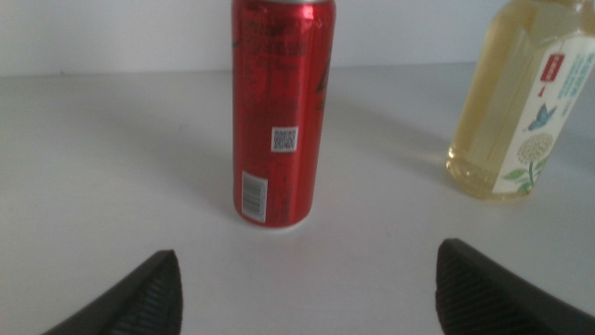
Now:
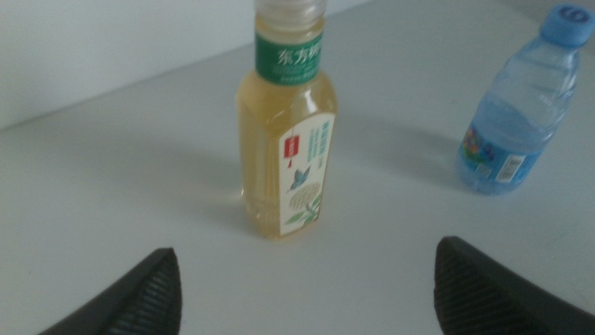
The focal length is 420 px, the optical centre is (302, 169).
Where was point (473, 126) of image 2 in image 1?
out of view
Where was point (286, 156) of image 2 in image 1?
[543, 79]
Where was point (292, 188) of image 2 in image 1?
[530, 128]
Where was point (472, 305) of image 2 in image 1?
on the gripper
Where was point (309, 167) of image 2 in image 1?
[555, 108]
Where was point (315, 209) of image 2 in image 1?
[535, 176]
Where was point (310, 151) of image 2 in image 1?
[566, 84]
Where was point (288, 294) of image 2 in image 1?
[502, 241]
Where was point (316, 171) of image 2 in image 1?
[558, 118]
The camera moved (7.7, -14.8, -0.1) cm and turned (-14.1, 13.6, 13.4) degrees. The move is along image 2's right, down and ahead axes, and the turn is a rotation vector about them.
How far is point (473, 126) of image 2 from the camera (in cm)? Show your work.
Same point in image 1: out of view, so can't triangulate
Depth by eye ≈ 38.3 cm
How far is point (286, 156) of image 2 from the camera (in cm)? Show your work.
Same point in image 1: (543, 79)
Lens distortion: small
With the camera's turn undone = (543, 79) rotated by (14.1, -13.6, -13.4) degrees = (403, -66)
Shift in y = -66 - 156 = -222 px
Pixels from centre = -66 - 169 = -235 px
Depth = (focal length · move down - pixels from centre · move ahead) / shift = (420 · (-14.8) - (-235) · (-0.1)) / (-222) = (-6216 - 23.5) / (-222) = -6239.5 / (-222) = 28.1 cm
